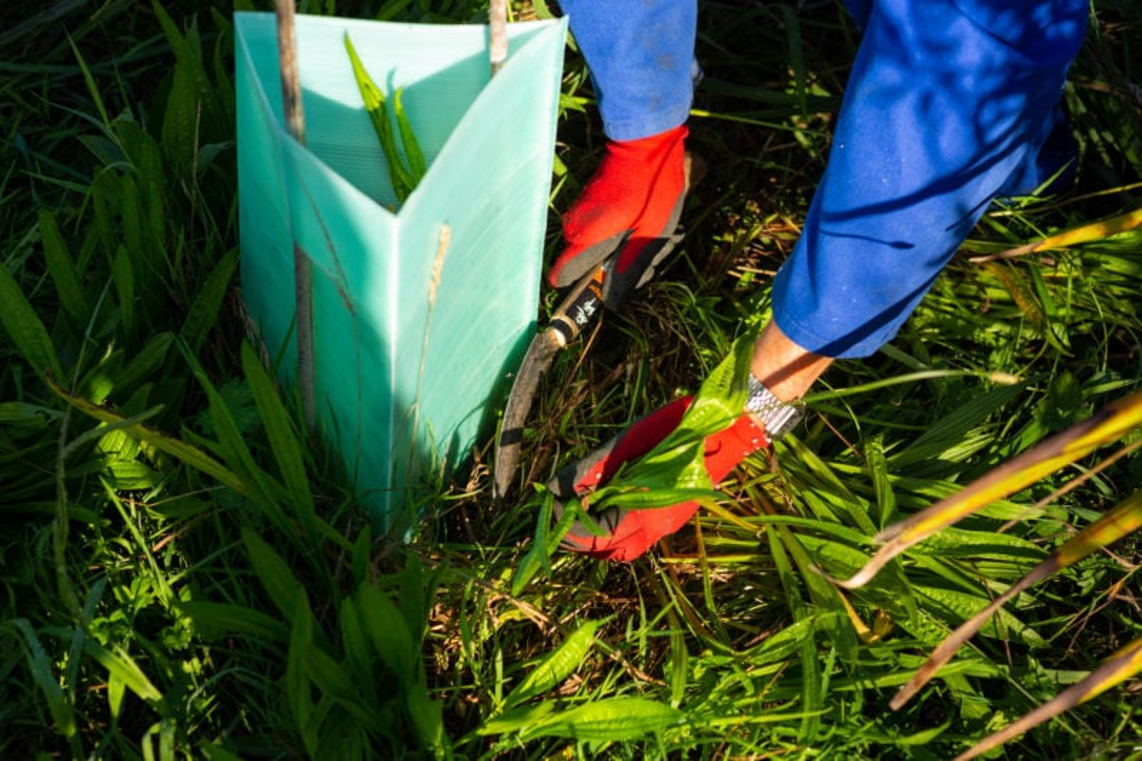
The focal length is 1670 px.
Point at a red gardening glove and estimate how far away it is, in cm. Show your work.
Position in the image: (645, 520)
Edges: (566, 537), (751, 417)
Size in the image = √((751 - 566)² + (537 - 417)²) = 221 px
Real size ≈ 20.4 cm
Distance = focal length · real size / size in the image = 1670 · 20.4 / 221 = 154.2 cm
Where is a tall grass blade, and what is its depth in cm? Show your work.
Position in the image: (156, 440)
Edges: (50, 386), (244, 484)
Size in the image = √((244 - 50)² + (484 - 386)²) = 217 px
Real size ≈ 18.4 cm
Distance = focal length · real size / size in the image = 1670 · 18.4 / 217 = 141.6 cm
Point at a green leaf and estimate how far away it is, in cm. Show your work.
Position in the image: (281, 440)
Edges: (246, 343), (314, 536)
Size in the image = √((314 - 246)² + (536 - 343)²) = 205 px
Real size ≈ 17.2 cm
Distance = focal length · real size / size in the image = 1670 · 17.2 / 205 = 140.1 cm
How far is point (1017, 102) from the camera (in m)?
1.323
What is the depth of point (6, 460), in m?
1.452
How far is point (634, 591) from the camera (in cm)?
157.7
